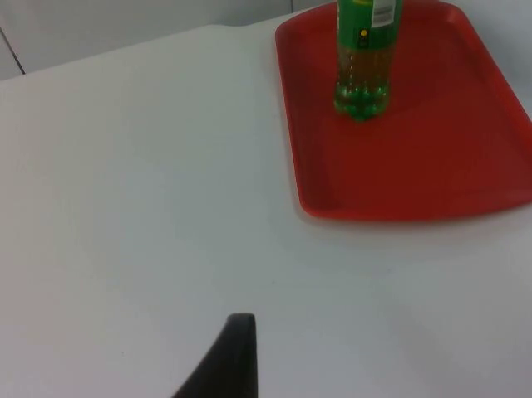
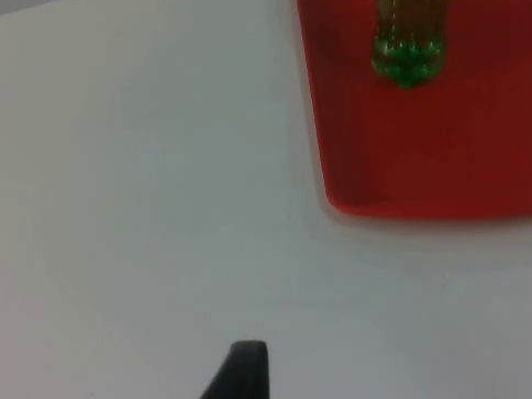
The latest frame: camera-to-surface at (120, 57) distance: 644 mm
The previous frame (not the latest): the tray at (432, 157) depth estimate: 538 mm
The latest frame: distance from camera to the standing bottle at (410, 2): 517 mm
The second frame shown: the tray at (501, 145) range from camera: 526 mm
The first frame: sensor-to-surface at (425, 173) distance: 525 mm
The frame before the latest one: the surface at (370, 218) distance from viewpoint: 474 mm
